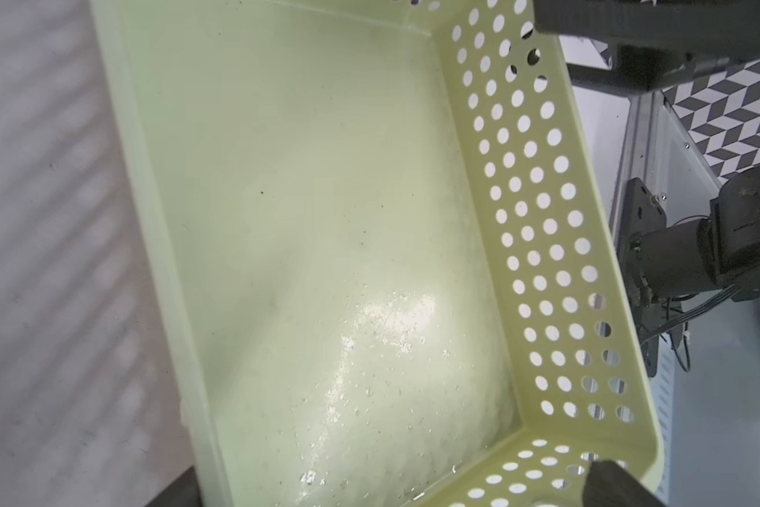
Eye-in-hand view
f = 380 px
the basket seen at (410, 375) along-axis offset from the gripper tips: 10.0 cm
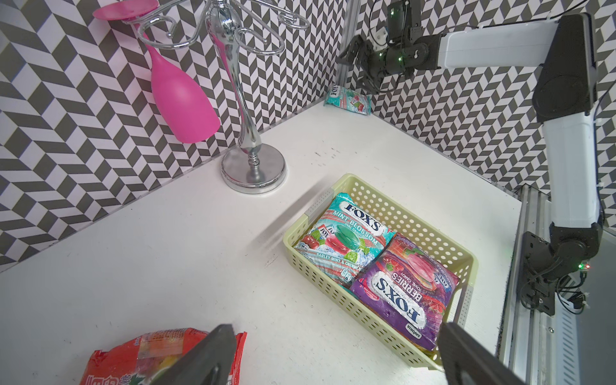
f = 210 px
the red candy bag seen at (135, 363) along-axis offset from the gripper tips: 8.7 cm
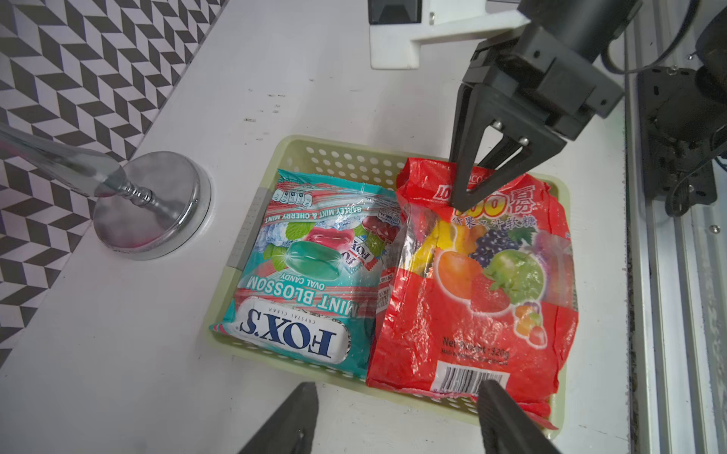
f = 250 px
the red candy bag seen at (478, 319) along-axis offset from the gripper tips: 7.1 cm
